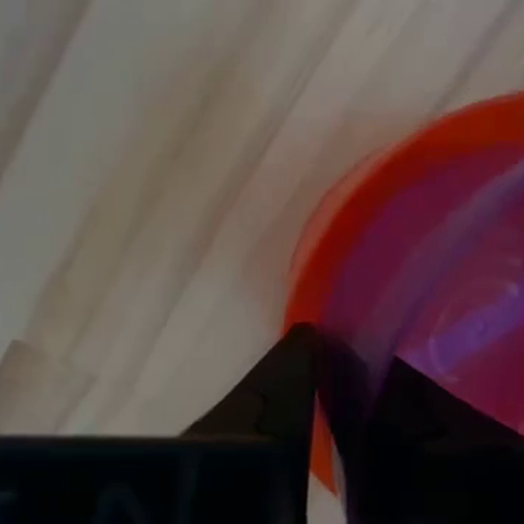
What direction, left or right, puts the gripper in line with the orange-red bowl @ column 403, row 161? Right, judging by the image.
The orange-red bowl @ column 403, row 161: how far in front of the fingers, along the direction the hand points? The orange-red bowl @ column 403, row 161: 0.023 m.
